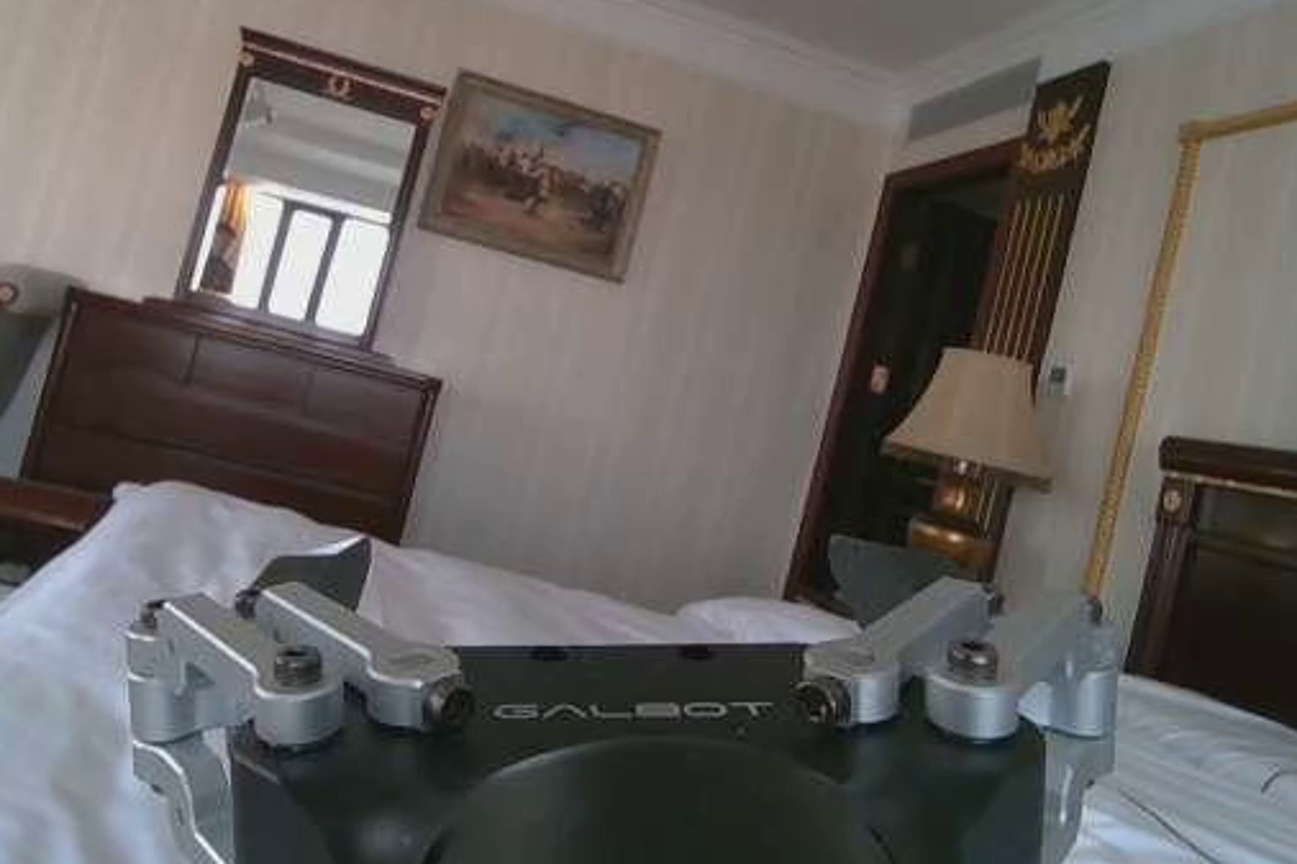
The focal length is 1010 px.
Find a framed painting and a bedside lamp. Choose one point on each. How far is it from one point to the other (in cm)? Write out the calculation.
Framed painting: pixel (539, 178), depth: about 382.9 cm
Bedside lamp: pixel (972, 421), depth: about 263.8 cm
Offset across the image: about 140.3 cm
Depth offset = 382.9 - 263.8 = 119.1 cm
Total distance = sqrt(offset across the image^2 + depth offset^2) = sqrt(140.3^2 + 119.1^2) = 184.0 cm
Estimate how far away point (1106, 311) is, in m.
2.71
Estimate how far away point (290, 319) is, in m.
3.60
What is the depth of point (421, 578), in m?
1.51
